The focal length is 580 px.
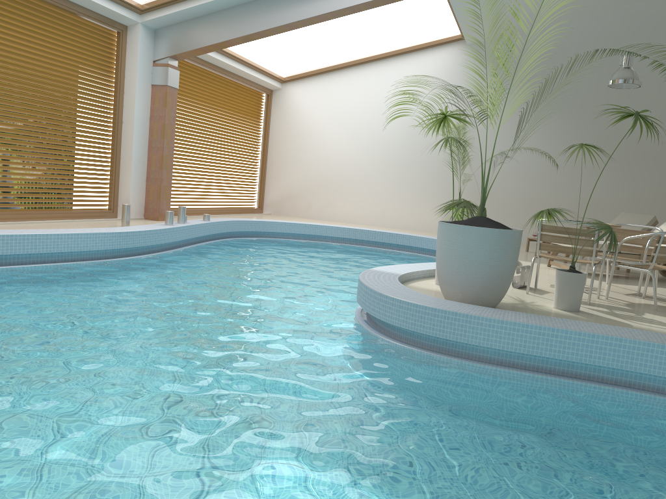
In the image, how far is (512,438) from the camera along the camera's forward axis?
2.73 m

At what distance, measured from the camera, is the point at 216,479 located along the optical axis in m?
2.11

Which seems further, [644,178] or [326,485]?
[644,178]

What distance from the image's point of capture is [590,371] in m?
3.78

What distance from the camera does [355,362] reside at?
12.1 feet

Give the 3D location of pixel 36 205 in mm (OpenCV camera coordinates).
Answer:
(-4145, -614, 8071)

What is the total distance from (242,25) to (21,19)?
300 centimetres

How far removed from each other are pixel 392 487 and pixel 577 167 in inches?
441

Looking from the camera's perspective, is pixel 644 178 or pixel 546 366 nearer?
pixel 546 366

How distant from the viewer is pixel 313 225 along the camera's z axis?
11109mm

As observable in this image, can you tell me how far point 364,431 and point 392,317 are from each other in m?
1.67

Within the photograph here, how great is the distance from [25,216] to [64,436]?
6170 mm

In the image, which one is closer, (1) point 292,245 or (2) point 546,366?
(2) point 546,366

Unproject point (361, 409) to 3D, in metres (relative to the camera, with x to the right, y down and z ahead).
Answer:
(0.15, 0.81, 2.92)

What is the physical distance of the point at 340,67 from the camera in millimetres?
13330

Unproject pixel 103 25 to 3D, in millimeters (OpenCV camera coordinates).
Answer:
(-3392, -3315, 8509)

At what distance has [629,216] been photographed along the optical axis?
32.2 feet

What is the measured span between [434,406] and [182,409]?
129 cm

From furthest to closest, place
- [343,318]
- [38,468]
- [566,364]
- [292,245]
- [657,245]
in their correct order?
[292,245], [657,245], [343,318], [566,364], [38,468]

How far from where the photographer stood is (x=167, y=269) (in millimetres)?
6443

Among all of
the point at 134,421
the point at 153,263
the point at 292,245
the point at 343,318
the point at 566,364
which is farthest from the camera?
the point at 292,245

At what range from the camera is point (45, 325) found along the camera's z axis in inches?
152

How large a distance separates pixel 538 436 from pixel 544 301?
101 inches
